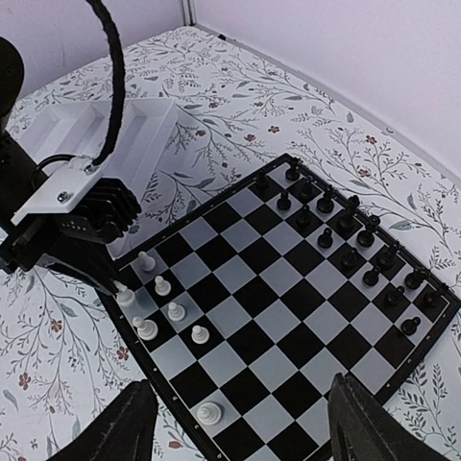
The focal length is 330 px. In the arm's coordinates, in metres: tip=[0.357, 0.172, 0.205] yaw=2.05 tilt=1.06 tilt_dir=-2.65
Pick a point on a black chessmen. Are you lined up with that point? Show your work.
Black chessmen: at (365, 237)
Spot straight below the gripper: (247, 417)
Gap right in the picture ≈ 0.128 m
Gap up in the picture ≈ 0.164 m
Picture right, in the arm's axes = (cos(yaw), sin(yaw)) = (cos(2.05), sin(2.05)) = (-0.461, 0.887)
Picture up, in the arm's axes = (-sin(yaw), cos(yaw)) = (-0.887, -0.461)
Move = gap right × picture right + gap up × picture up = 0.128 × (-0.461, 0.887) + 0.164 × (-0.887, -0.461) = (-0.204, 0.038) m
Target = tip + move = (0.357, 0.172) + (-0.204, 0.038) = (0.153, 0.210) m
Length of the move = √((-0.204)² + 0.038²) = 0.208 m
Lined up (within 0.02 m)? 0.208 ≥ 0.02, so no
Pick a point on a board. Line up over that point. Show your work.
Board: at (293, 319)
Spot straight below the gripper: (247, 417)
Gap right in the picture ≈ 0.044 m
Gap up in the picture ≈ 0.087 m
Picture right, in the arm's axes = (cos(yaw), sin(yaw)) = (cos(2.05), sin(2.05)) = (-0.461, 0.887)
Picture up, in the arm's axes = (-sin(yaw), cos(yaw)) = (-0.887, -0.461)
Move = gap right × picture right + gap up × picture up = 0.044 × (-0.461, 0.887) + 0.087 × (-0.887, -0.461) = (-0.097, -0.001) m
Target = tip + move = (0.357, 0.172) + (-0.097, -0.001) = (0.260, 0.171) m
Length of the move = √((-0.097)² + (-0.001)²) = 0.097 m
Lined up before moving (within 0.02 m)? 0.097 ≥ 0.02, so no
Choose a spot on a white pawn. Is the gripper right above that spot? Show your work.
White pawn: at (145, 327)
Spot straight below the gripper: (247, 417)
Gap right in the picture ≈ -0.091 m
Gap up in the picture ≈ 0.080 m
Picture right, in the arm's axes = (cos(yaw), sin(yaw)) = (cos(2.05), sin(2.05)) = (-0.461, 0.887)
Picture up, in the arm's axes = (-sin(yaw), cos(yaw)) = (-0.887, -0.461)
Move = gap right × picture right + gap up × picture up = -0.091 × (-0.461, 0.887) + 0.080 × (-0.887, -0.461) = (-0.029, -0.118) m
Target = tip + move = (0.357, 0.172) + (-0.029, -0.118) = (0.328, 0.054) m
Length of the move = √((-0.029)² + (-0.118)²) = 0.122 m
Lined up (within 0.02 m)? 0.122 ≥ 0.02, so no
